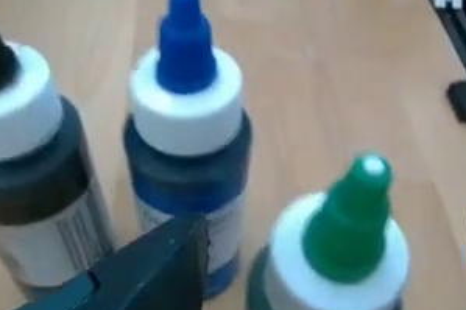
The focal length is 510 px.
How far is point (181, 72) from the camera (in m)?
0.111
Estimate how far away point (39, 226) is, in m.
0.126
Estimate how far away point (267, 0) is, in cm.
30.0
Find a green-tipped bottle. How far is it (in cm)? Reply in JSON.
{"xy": [334, 267], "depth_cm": 8.8}
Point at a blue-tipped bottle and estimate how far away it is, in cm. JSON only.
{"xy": [189, 111], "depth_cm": 11.3}
